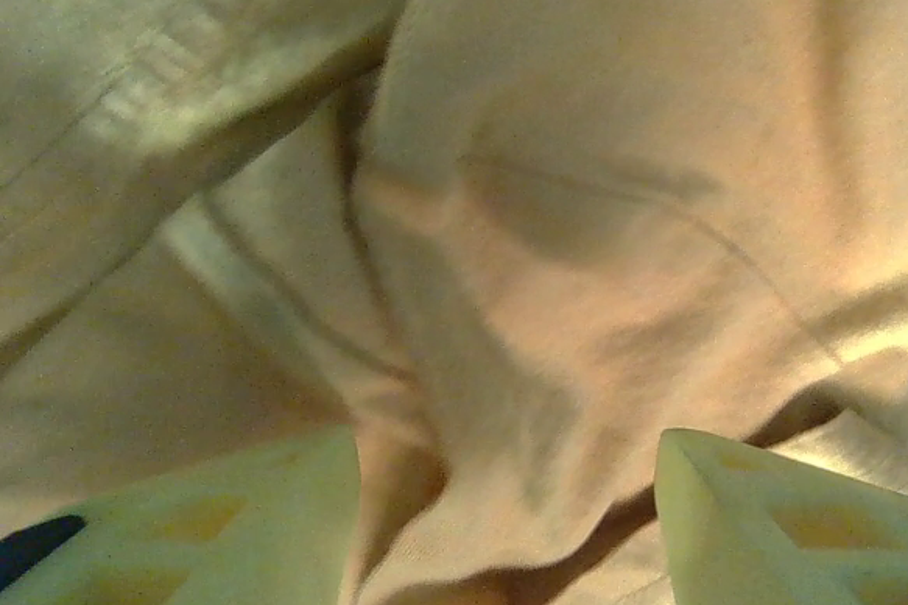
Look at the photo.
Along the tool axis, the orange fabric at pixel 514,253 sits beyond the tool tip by 0.029 m.
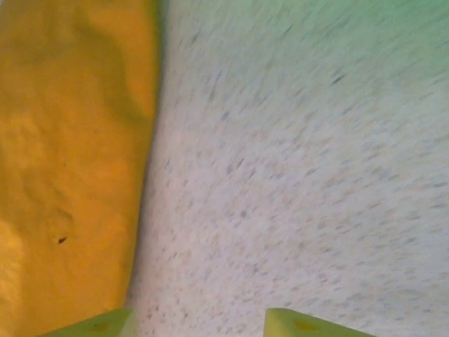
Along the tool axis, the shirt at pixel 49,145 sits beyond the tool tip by 0.182 m.
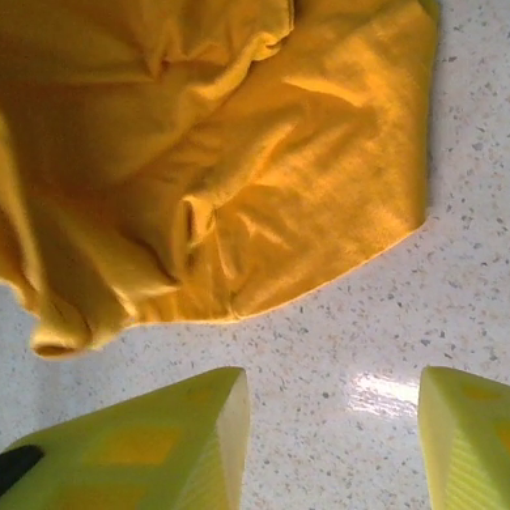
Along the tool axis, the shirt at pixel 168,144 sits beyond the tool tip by 0.211 m.
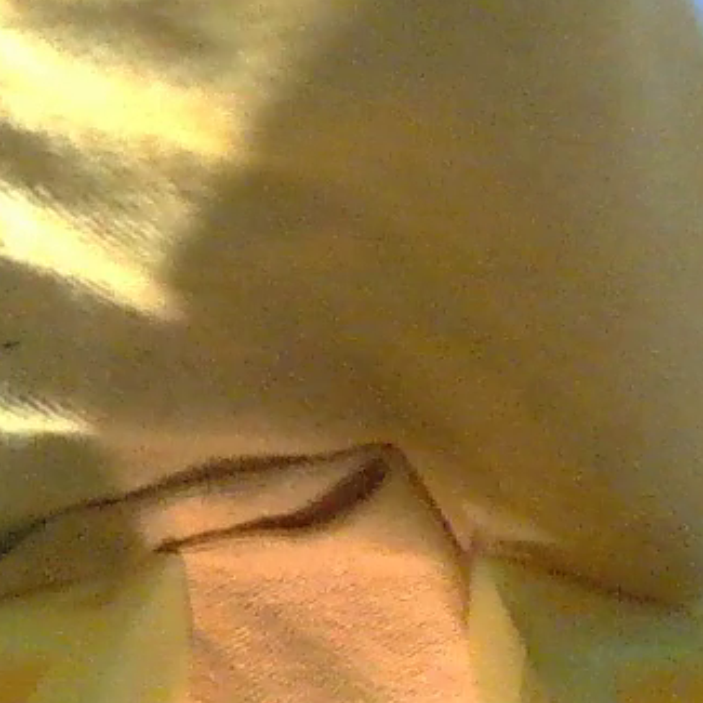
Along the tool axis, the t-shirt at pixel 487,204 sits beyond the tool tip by 0.011 m.
